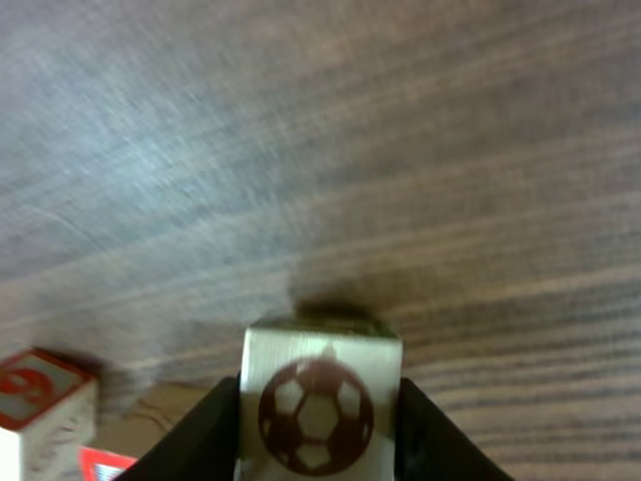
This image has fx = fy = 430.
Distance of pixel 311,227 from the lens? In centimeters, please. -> 10.6 cm
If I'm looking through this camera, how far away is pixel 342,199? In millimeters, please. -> 102 mm
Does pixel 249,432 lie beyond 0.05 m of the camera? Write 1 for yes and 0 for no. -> 1
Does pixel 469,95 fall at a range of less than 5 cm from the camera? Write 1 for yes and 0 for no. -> 0
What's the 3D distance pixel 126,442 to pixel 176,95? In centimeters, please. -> 9.0 cm
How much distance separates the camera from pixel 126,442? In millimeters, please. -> 111 mm
